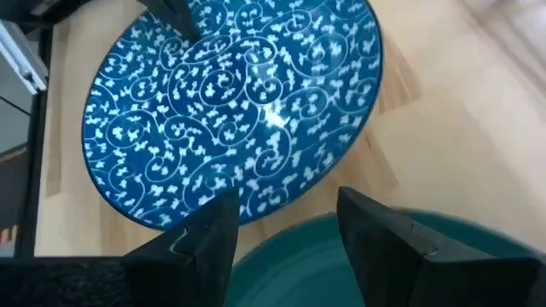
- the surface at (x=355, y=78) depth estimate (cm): 15.6
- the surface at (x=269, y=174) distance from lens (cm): 15.4
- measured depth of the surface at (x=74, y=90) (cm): 27.9
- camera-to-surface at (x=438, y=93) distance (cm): 17.1
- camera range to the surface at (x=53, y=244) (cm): 21.4
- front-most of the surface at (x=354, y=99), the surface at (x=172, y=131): surface at (x=354, y=99)
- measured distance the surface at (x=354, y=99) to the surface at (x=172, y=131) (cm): 12.2
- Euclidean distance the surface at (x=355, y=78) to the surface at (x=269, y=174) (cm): 7.3
